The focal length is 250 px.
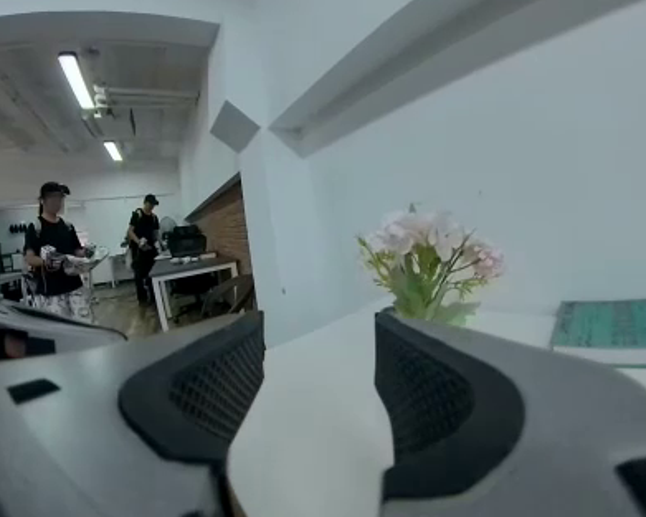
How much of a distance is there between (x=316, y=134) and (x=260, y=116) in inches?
11.03

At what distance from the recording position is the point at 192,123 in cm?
306.4

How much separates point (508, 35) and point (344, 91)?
56.1cm

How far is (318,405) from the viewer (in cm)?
39.8

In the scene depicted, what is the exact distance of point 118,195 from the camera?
445.0cm

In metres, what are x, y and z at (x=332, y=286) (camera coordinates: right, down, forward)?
(0.043, 0.124, 1.112)

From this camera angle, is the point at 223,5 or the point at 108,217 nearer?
the point at 223,5

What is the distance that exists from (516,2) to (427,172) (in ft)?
1.572

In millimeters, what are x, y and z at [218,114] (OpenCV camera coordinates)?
(-517, -680, 1014)

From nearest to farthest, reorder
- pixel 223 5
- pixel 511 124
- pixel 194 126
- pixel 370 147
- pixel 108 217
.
pixel 511 124
pixel 370 147
pixel 223 5
pixel 194 126
pixel 108 217

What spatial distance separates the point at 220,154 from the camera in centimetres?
195.4

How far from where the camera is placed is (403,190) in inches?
27.29

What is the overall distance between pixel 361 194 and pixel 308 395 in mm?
638

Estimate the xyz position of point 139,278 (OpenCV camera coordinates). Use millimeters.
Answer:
(-2887, 451, 3501)

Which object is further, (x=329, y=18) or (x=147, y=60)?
(x=147, y=60)

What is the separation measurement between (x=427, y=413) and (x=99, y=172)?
6.723m

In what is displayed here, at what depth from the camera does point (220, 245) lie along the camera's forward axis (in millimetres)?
2857

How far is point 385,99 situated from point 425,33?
228 millimetres

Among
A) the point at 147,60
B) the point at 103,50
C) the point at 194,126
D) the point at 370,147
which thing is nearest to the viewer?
the point at 370,147

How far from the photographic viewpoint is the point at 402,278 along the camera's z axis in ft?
0.840

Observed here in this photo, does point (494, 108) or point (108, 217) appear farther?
point (108, 217)

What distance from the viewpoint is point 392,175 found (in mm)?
712

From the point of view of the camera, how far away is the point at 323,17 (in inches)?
21.53
